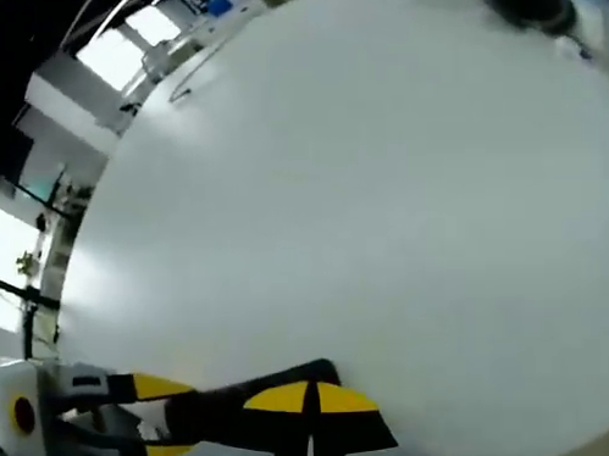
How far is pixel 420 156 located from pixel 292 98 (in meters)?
0.174

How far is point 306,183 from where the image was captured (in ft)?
0.651

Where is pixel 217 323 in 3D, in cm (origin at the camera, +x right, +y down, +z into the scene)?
(-6.6, 7.1, 17.8)

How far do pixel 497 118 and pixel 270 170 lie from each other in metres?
0.199

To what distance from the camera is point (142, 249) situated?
28.4 cm

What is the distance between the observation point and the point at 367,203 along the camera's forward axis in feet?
0.546

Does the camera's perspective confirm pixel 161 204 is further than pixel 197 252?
Yes

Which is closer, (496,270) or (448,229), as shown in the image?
(496,270)

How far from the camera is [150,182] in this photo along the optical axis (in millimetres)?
364

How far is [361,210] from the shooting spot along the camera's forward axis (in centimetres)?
16.6

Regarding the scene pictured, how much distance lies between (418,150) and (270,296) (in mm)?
147

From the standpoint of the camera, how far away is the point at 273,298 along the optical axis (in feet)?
0.545

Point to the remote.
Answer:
[210,410]

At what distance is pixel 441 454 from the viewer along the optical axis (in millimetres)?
79

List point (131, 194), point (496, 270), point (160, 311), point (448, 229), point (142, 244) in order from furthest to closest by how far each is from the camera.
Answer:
1. point (131, 194)
2. point (142, 244)
3. point (160, 311)
4. point (448, 229)
5. point (496, 270)

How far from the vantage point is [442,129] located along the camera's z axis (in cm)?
16.6

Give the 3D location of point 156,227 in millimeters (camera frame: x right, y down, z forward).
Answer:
(-184, -5, 286)

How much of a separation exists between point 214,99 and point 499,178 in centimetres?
43.0
